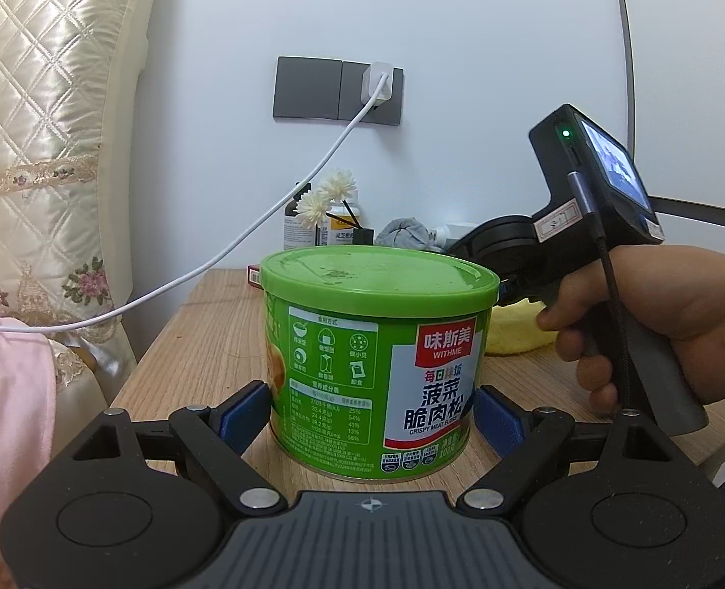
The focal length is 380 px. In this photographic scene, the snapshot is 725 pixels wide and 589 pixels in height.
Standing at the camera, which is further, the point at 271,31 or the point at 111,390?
the point at 271,31

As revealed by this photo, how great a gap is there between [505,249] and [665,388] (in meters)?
0.106

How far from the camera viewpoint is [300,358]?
0.111 meters

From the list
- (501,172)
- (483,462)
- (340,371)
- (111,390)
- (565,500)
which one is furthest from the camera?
(501,172)

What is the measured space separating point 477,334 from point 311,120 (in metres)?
0.391

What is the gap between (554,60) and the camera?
0.450 meters

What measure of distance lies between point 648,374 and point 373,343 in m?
0.134

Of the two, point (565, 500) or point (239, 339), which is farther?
point (239, 339)

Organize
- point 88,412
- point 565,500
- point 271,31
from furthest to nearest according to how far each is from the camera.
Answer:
point 271,31, point 88,412, point 565,500

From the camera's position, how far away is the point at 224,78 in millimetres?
383

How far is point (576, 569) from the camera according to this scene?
3.7 cm

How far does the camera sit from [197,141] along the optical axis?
39.8 cm

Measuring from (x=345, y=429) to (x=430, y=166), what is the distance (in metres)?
0.420

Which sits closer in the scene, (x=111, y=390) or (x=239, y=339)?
(x=239, y=339)

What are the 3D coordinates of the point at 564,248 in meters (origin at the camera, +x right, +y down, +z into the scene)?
(0.096, -0.022, 0.161)

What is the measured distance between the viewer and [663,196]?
1.495 ft

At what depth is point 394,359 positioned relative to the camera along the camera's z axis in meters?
0.104

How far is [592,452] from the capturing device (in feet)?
0.260

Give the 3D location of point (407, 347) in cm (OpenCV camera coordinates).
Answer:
(1.2, 1.5, 10.3)

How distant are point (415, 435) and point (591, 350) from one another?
114mm

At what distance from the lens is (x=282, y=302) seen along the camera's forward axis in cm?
11.1

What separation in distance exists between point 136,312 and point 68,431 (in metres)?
0.242

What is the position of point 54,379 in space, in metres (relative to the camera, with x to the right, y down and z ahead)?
(-0.243, 0.066, 0.219)
